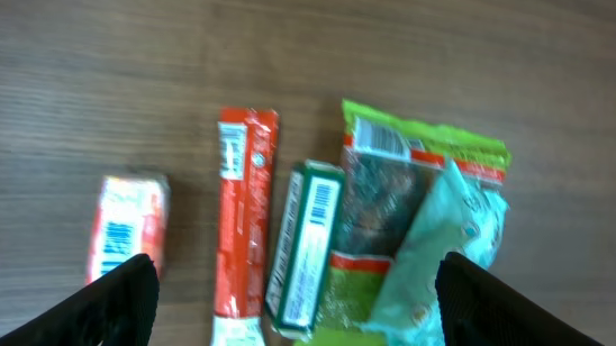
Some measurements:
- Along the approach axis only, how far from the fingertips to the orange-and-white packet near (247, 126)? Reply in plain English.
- The axial distance from the jaws to the orange-and-white packet near (247, 126) is 0.132 meters.
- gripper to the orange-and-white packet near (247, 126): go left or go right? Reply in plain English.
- Compared with the jaws, the orange-and-white packet near (247, 126) is off to the left.
